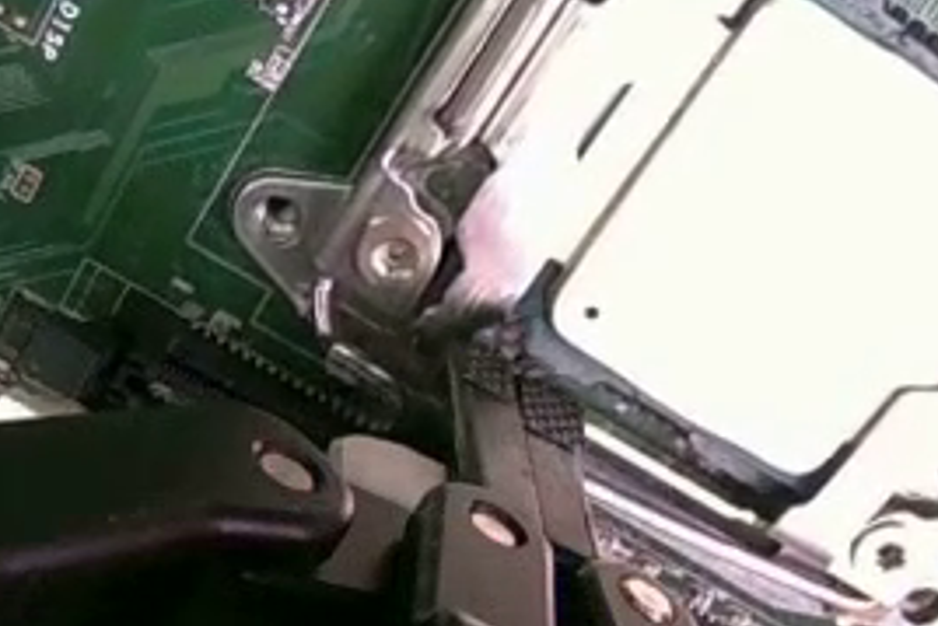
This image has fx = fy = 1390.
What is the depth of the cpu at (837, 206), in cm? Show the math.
Real size ≈ 4.2 cm
Edges: (692, 420), (926, 76)
Size in the image = sqrt((926 - 692)^2 + (420 - 76)^2) = 416 px
Depth = focal length * real size / size in the image = 1390 * 4.2 / 416 = 14.0 cm
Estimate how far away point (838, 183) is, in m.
0.142
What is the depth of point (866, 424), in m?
0.155
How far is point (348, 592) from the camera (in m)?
0.112
